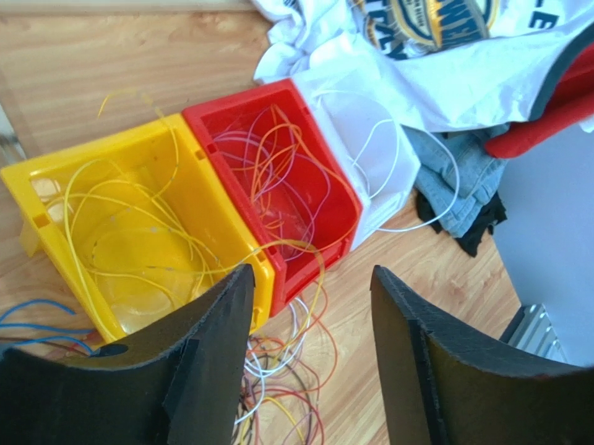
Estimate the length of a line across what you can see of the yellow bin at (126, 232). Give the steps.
Real size ≈ 12.2 cm
Edge pixels: (58, 272), (238, 214)
Size in pixels = √((238 − 58)² + (272 − 214)²) = 189 px
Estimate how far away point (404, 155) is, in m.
0.462
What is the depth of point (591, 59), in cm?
44.0
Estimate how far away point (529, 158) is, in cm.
65.0
